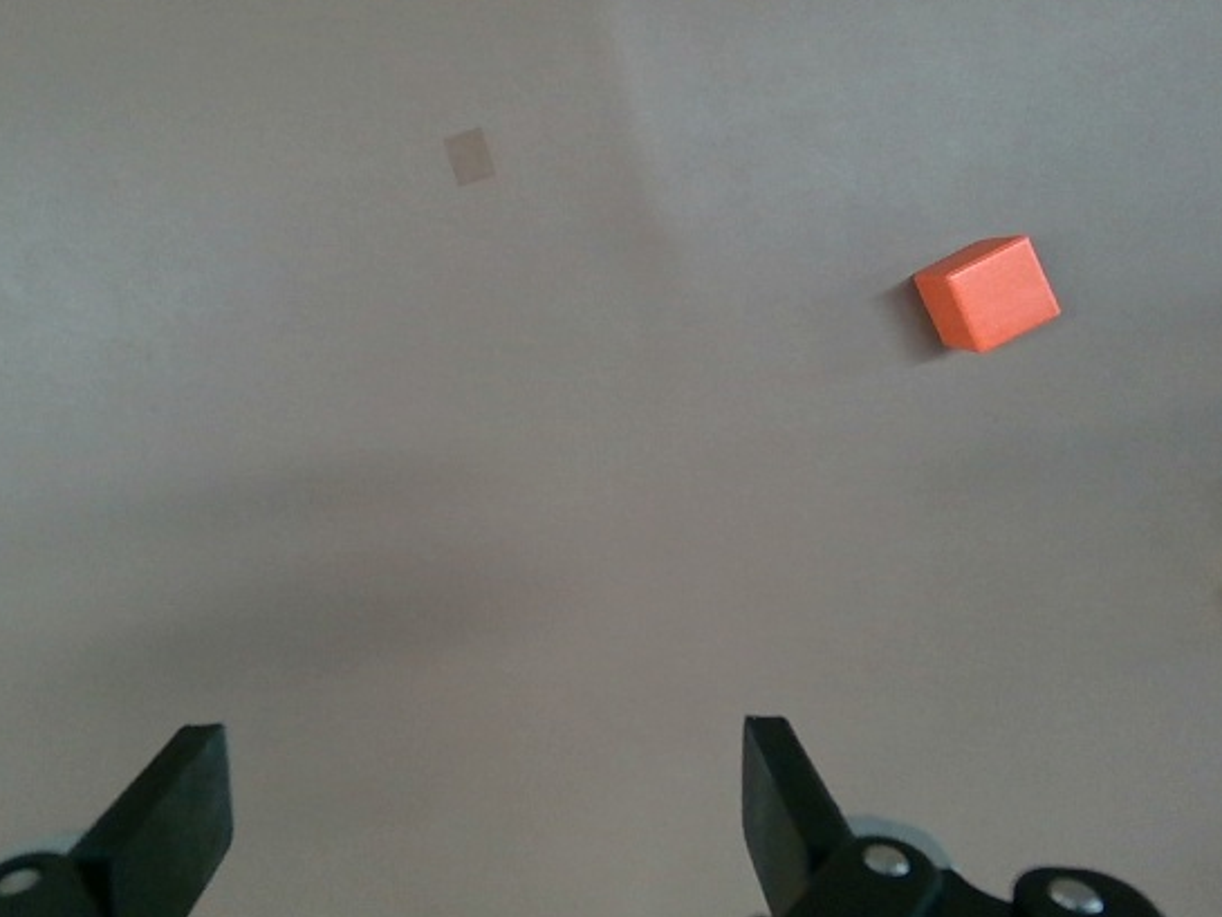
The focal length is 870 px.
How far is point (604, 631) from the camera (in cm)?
55.2
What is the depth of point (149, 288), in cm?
52.9
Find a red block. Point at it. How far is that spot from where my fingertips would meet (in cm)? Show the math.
Where the fingertips would meet: pixel (490, 735), depth ≈ 16.4 cm
Red block: pixel (989, 294), depth ≈ 47.1 cm
Ahead = object depth − fingertip depth = 47.1 − 16.4 = 30.7 cm
Right of the fingertips ≈ 25.3 cm
Down from the fingertips ≈ -12.3 cm
Straight-line distance = √(ahead² + right² + down²) = √(30.7² + 25.3² + (-12.3)²) = 41.6 cm
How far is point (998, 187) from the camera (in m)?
0.51
